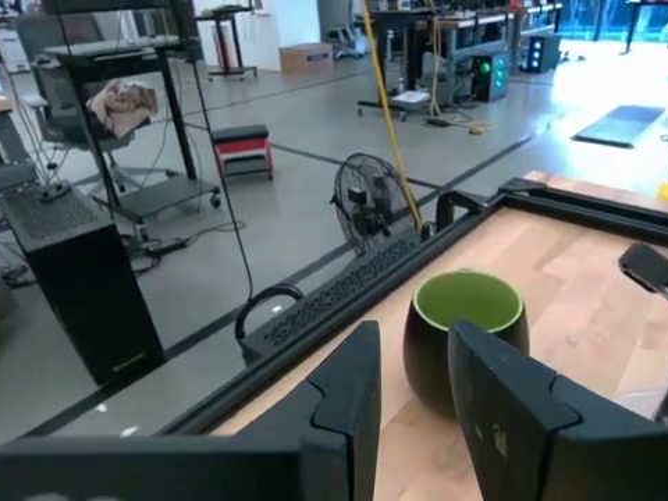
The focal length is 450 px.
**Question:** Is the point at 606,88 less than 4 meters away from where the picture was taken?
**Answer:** No

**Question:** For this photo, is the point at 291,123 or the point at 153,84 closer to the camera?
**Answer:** The point at 153,84

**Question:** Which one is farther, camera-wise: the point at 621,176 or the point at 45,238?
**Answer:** The point at 621,176

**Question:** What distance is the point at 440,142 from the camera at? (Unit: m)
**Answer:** 4.0 meters

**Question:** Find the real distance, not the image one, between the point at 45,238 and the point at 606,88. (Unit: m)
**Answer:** 5.9 meters

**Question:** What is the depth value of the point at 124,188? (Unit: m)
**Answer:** 3.2 meters

